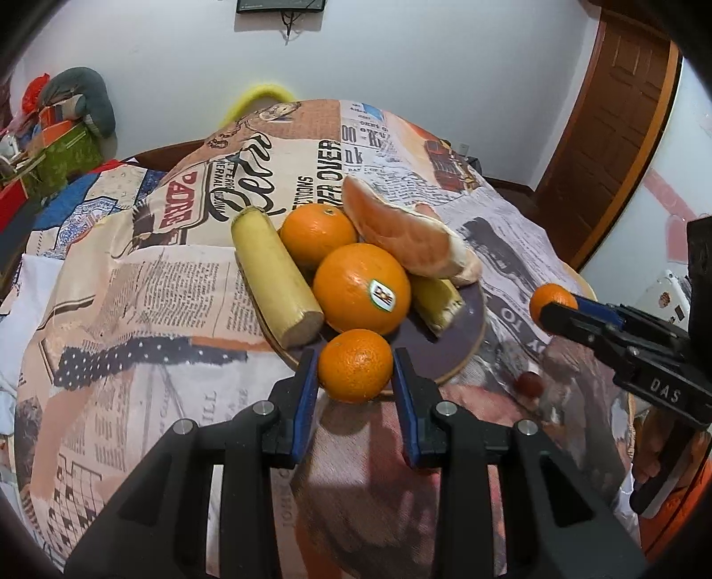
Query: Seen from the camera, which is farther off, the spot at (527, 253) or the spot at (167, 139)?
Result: I think the spot at (167, 139).
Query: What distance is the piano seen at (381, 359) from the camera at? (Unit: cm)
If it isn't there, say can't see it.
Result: can't see it
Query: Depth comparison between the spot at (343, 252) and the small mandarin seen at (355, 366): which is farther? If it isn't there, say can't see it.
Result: I'd go with the spot at (343, 252).
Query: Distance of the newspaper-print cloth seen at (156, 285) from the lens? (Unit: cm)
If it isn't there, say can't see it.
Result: 18.0 cm from the camera.
